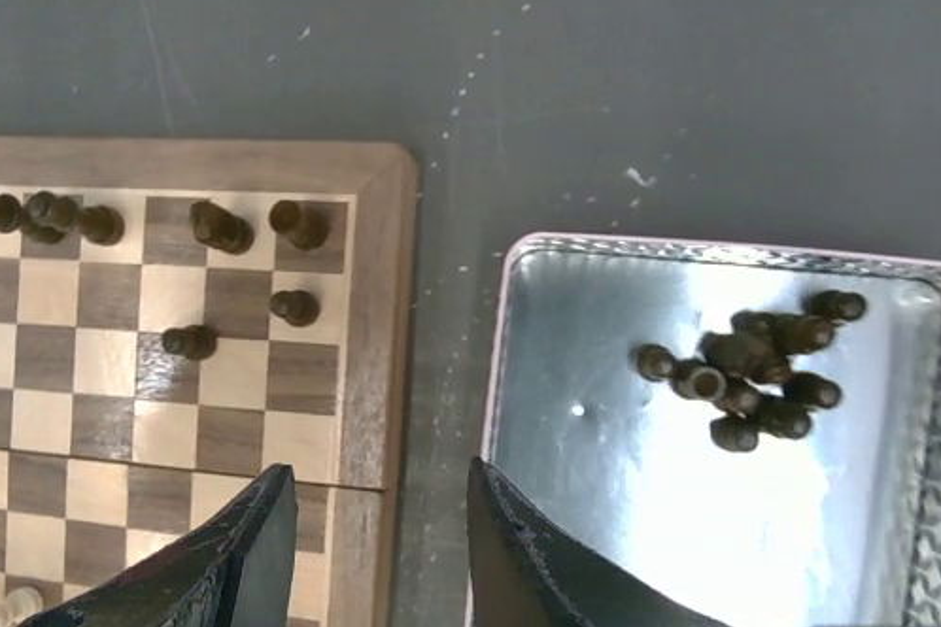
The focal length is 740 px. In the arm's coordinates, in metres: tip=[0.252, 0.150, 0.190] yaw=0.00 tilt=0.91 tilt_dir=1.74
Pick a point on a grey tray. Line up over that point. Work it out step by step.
Grey tray: pixel (860, 522)
Spot straight below the gripper: (470, 429)
Gap right in the picture ~ 0.158 m
Gap up in the picture ~ -0.034 m
Picture right, in the arm's axes = (cos(yaw), sin(yaw)) = (cos(0.00), sin(0.00)) = (1.000, 0.000)
Picture up, in the arm's axes = (-sin(yaw), cos(yaw)) = (0.000, 1.000)
Move = gap right * picture right + gap up * picture up = 0.158 * (1.000, 0.000) + (-0.034) * (0.000, 1.000) = (0.158, -0.034) m
Target = tip + move = (0.252, 0.150) + (0.158, -0.034) = (0.410, 0.116) m
Length of the move = sqrt(0.158**2 + (-0.034)**2) = 0.162 m
Lined up already (within 0.02 m)? 0.162 >= 0.02, so no
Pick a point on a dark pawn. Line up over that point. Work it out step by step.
Dark pawn: pixel (301, 223)
Spot straight below the gripper: (470, 429)
Gap right in the picture ~ -0.059 m
Gap up in the picture ~ 0.081 m
Picture right, in the arm's axes = (cos(yaw), sin(yaw)) = (cos(0.00), sin(0.00)) = (1.000, 0.000)
Picture up, in the arm's axes = (-sin(yaw), cos(yaw)) = (0.000, 1.000)
Move = gap right * picture right + gap up * picture up = -0.059 * (1.000, 0.000) + 0.081 * (0.000, 1.000) = (-0.059, 0.081) m
Target = tip + move = (0.252, 0.150) + (-0.059, 0.081) = (0.193, 0.231) m
Length of the move = sqrt((-0.059)**2 + 0.081**2) = 0.100 m
Lined up already (within 0.02 m)? 0.100 >= 0.02, so no
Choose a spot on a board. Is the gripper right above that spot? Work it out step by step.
Board: pixel (12, 440)
Spot straight below the gripper: (470, 429)
Gap right in the picture ~ -0.208 m
Gap up in the picture ~ -0.008 m
Picture right, in the arm's axes = (cos(yaw), sin(yaw)) = (cos(0.00), sin(0.00)) = (1.000, 0.000)
Picture up, in the arm's axes = (-sin(yaw), cos(yaw)) = (0.000, 1.000)
Move = gap right * picture right + gap up * picture up = -0.208 * (1.000, 0.000) + (-0.008) * (0.000, 1.000) = (-0.208, -0.008) m
Target = tip + move = (0.252, 0.150) + (-0.208, -0.008) = (0.044, 0.142) m
Length of the move = sqrt((-0.208)**2 + (-0.008)**2) = 0.208 m
Lined up (within 0.02 m)? 0.208 >= 0.02, so no
